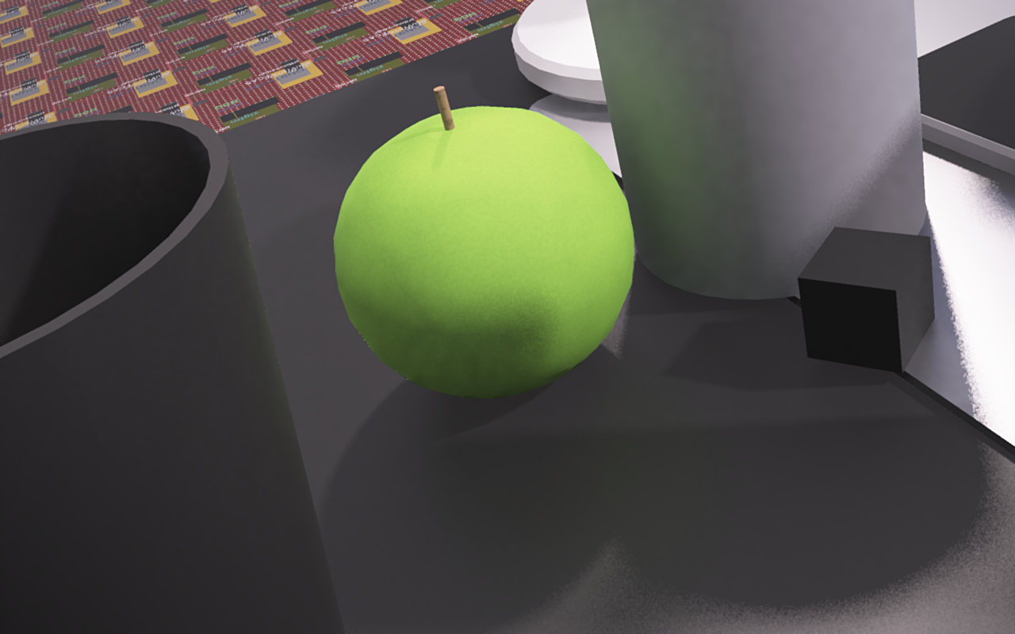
Given the spot at (163,8) and the spot at (573,166), return the one closer to the camera.
The spot at (573,166)

The spot at (353,466) or the spot at (109,272), farther from camera?
The spot at (353,466)

Guess how far the block seen at (867,298) is from the lens.
0.28 metres

Judging from the image, how far is the block seen at (867,298) from the spot at (109,272)?
0.16 metres

Depth estimate for the spot at (607,180), please.
0.30 metres

